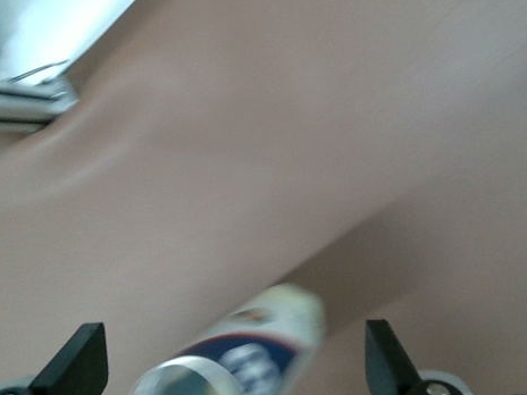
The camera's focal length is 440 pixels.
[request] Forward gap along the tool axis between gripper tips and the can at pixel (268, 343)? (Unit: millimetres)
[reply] 139 mm or so.
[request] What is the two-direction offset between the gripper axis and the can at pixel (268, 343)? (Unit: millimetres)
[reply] Translate 15 mm right and 81 mm down.
